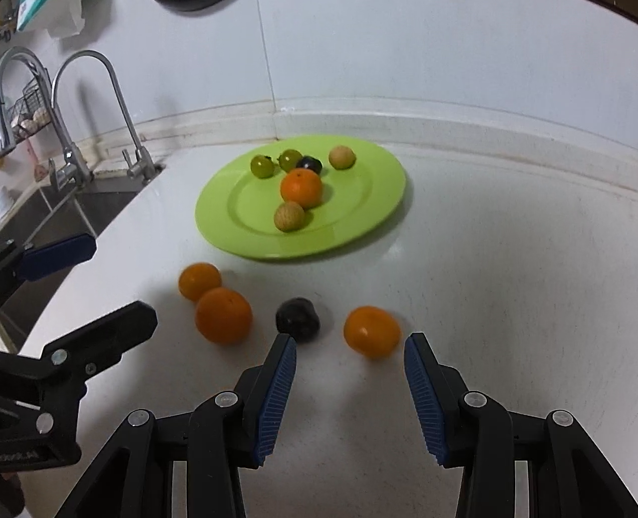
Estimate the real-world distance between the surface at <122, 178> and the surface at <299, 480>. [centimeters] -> About 57.9cm, straight-line.
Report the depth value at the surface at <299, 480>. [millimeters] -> About 138mm from the camera.
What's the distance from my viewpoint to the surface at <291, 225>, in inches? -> It's 10.4in away.
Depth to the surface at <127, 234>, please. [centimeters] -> Around 32.8cm.
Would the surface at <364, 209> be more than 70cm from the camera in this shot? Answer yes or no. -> No.
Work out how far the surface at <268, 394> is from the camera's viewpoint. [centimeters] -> Approximately 8.2cm.
